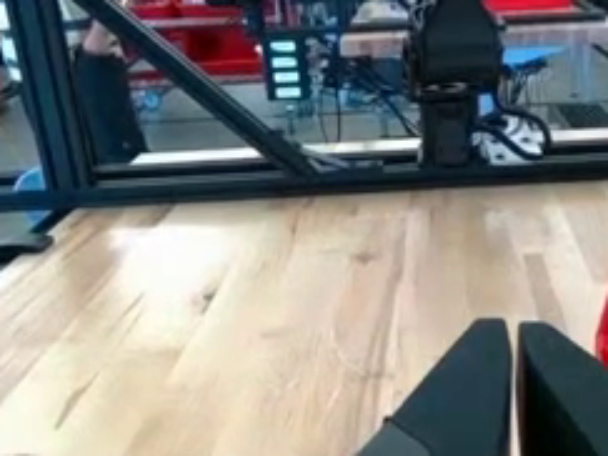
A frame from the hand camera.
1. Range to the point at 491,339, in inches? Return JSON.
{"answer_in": 3.7}
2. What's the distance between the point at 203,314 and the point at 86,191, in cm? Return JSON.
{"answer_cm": 29.6}
